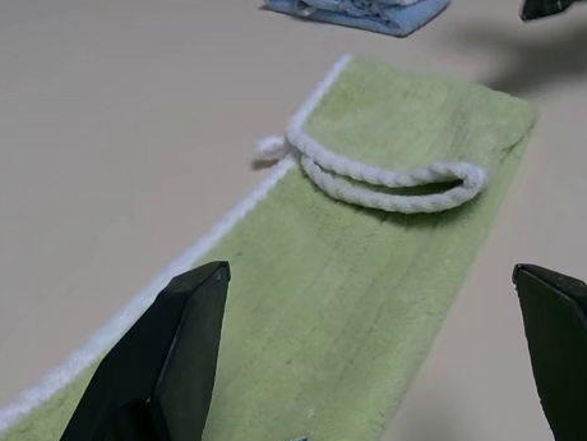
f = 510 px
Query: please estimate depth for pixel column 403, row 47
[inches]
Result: 13.9 in
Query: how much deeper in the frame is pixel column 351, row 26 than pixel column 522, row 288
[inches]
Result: 10.7 in
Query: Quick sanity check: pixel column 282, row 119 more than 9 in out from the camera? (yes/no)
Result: Yes
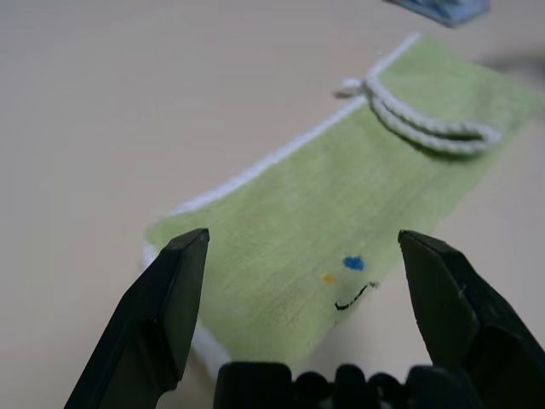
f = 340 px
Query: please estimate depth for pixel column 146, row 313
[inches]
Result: 2.9 in
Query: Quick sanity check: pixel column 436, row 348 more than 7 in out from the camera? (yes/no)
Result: No
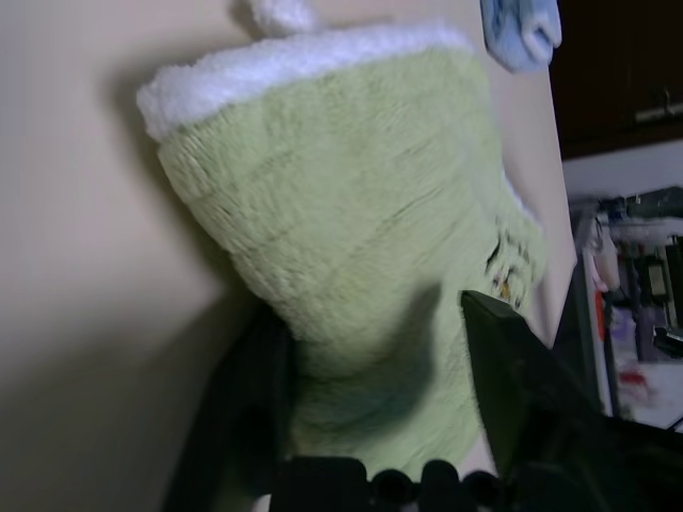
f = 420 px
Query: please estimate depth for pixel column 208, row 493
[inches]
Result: 2.5 in
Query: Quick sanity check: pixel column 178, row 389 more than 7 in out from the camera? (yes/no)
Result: No
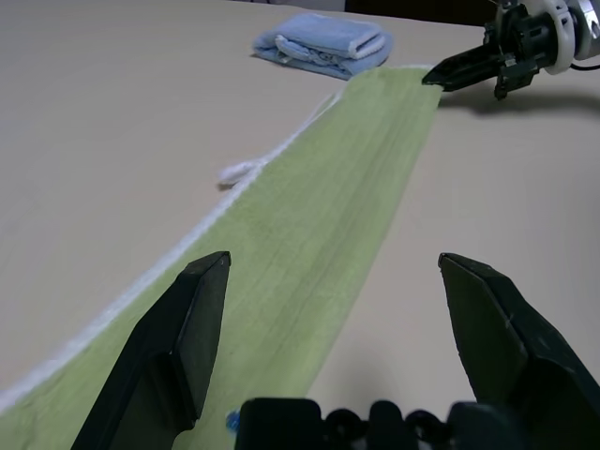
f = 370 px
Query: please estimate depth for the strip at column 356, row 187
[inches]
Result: 9.8 in
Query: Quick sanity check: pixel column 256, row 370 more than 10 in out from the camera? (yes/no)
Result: No
